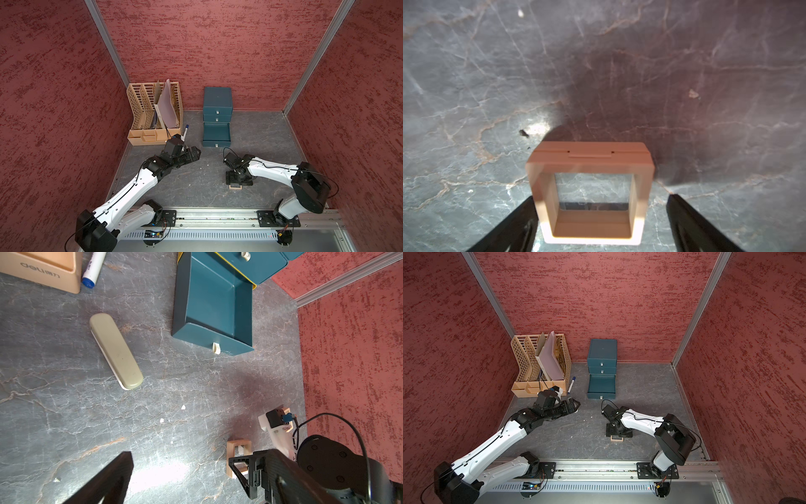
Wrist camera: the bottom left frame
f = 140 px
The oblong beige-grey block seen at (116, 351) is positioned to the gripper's left.
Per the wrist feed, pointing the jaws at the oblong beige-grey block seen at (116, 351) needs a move up.
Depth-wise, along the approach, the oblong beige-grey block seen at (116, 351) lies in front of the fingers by 12.5 centimeters.
